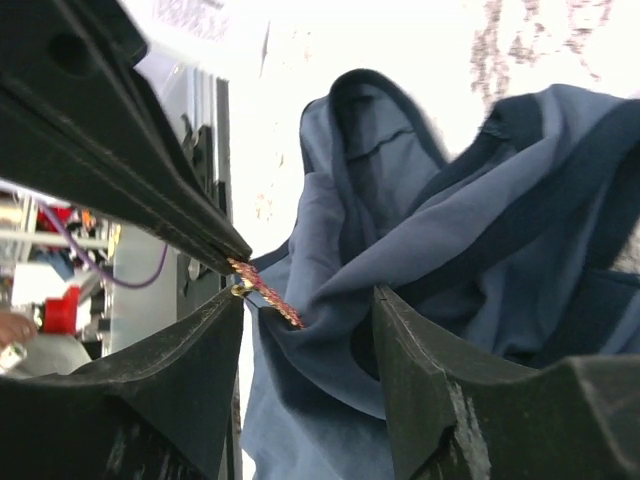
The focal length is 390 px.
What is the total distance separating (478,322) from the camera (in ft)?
0.522

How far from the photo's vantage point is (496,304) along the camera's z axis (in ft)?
0.524

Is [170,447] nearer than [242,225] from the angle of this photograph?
Yes

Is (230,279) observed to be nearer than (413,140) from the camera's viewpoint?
No

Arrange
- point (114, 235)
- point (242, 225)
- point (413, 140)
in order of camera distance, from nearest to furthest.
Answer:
point (413, 140)
point (242, 225)
point (114, 235)

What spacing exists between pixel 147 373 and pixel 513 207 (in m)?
0.141

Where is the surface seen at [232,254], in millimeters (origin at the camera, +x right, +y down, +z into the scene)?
(-31, 4, 135)

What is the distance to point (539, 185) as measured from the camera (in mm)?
154

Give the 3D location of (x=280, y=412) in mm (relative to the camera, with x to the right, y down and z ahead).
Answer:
(-35, 140, 321)

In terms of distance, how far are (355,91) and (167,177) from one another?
195 millimetres

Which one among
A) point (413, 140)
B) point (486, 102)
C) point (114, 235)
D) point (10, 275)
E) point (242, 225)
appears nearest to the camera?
point (486, 102)

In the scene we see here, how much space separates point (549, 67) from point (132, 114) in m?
0.190

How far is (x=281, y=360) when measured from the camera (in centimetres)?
14.7

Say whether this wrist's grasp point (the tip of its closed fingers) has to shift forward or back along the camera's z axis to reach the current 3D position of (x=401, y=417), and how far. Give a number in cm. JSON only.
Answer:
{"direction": "back", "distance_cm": 5.2}

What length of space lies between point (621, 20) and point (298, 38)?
0.890 feet

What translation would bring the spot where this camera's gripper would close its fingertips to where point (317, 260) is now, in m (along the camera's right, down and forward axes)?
(0.003, -0.010, 0.060)

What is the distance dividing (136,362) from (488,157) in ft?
0.610

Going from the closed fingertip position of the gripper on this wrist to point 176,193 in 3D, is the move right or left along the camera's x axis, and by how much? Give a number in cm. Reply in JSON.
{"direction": "left", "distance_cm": 3.6}

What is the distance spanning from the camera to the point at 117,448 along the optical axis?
0.060 metres

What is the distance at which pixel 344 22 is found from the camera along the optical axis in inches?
12.55

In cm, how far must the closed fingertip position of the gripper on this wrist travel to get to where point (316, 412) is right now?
5.0

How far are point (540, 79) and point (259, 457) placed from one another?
329mm

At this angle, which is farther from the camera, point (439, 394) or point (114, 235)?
point (114, 235)

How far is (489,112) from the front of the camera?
200mm

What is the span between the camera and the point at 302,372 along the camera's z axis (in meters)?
0.140

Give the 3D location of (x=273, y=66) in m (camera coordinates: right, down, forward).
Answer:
(-0.051, -0.181, 0.403)

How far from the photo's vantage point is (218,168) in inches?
18.54
